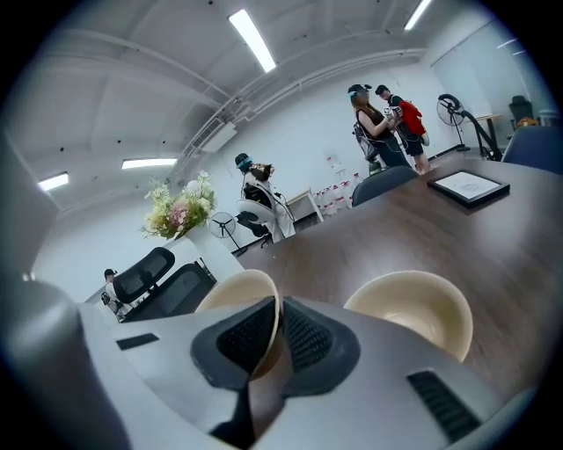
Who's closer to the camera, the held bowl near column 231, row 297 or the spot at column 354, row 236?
the held bowl near column 231, row 297
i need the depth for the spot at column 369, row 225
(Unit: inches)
~12.1 inches
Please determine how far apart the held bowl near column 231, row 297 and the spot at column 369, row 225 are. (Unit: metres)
~0.344 metres
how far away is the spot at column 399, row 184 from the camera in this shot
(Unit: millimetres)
~519 millimetres
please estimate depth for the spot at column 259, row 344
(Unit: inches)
~3.1 inches
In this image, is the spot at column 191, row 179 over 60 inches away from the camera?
yes
